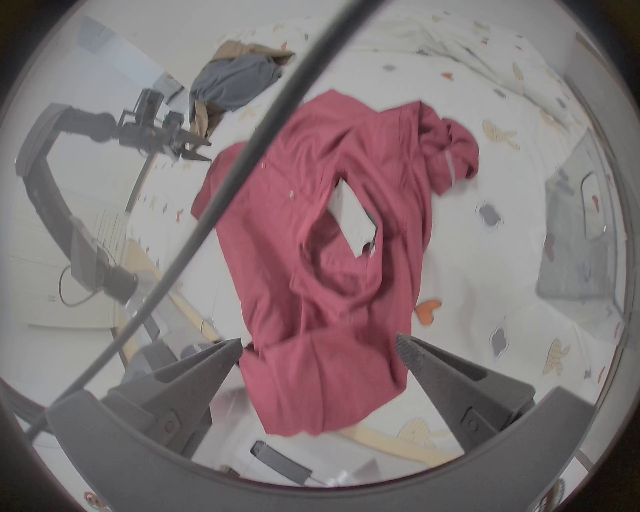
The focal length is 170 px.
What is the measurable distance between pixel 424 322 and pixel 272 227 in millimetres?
264

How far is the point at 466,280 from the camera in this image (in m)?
0.18

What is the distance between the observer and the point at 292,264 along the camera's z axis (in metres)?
0.25

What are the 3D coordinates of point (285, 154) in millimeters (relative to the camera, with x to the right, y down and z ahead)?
(-64, -196, 300)

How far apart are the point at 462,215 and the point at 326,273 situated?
209 mm

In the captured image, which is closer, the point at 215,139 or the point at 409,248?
the point at 409,248

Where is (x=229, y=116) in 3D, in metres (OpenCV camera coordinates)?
(-0.294, -0.460, 0.431)

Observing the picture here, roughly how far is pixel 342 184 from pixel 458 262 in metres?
0.18

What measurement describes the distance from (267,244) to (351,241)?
0.443 feet

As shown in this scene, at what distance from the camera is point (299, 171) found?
0.28 metres

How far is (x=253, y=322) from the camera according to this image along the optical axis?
7.90 inches

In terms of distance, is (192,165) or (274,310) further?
(192,165)

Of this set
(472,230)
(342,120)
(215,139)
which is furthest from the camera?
(215,139)

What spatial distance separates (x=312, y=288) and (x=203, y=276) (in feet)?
0.88

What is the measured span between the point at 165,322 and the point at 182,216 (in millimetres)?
297

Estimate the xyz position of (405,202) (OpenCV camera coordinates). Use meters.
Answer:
(0.112, -0.070, 0.206)

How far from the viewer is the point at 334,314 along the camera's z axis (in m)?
0.20

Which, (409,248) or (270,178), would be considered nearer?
(409,248)

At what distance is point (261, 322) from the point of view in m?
0.20

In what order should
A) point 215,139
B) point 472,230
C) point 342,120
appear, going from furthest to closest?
point 215,139, point 342,120, point 472,230

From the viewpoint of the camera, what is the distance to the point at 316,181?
0.27 metres

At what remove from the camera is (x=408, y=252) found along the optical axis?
0.19m

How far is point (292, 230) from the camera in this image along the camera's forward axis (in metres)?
0.27
